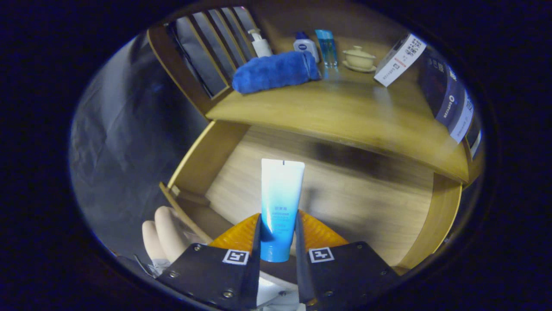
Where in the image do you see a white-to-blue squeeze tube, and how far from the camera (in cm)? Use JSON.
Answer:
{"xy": [280, 195], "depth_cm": 11.7}

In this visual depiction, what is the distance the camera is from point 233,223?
8.89 inches

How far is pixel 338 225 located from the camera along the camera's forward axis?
0.565ft

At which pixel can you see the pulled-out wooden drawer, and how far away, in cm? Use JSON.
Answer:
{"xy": [345, 203], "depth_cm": 18.3}

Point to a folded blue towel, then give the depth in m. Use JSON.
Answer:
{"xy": [274, 71], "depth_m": 0.160}

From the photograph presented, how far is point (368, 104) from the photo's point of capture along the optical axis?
131mm

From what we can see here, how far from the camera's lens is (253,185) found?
25.0 cm

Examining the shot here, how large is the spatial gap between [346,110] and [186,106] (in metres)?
0.670

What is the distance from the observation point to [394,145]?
97mm

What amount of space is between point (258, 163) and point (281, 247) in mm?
186

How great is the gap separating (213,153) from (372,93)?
303 mm

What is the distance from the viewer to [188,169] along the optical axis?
22.7 cm

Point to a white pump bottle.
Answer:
[260, 42]

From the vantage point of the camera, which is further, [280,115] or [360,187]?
[360,187]

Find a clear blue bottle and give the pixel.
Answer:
(327, 46)

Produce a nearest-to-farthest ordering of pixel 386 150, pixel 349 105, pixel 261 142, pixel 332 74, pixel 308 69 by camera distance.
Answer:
pixel 386 150
pixel 349 105
pixel 308 69
pixel 332 74
pixel 261 142

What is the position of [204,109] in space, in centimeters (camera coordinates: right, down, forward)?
(-15.1, -11.8, 23.7)

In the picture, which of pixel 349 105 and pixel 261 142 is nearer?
pixel 349 105

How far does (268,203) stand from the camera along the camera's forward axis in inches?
4.64

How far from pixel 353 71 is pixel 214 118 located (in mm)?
269

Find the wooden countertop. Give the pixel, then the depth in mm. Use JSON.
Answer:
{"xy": [345, 112], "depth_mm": 133}

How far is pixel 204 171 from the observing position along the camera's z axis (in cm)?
26.0

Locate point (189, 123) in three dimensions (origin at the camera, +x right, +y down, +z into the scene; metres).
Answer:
(-0.439, -0.210, 0.567)
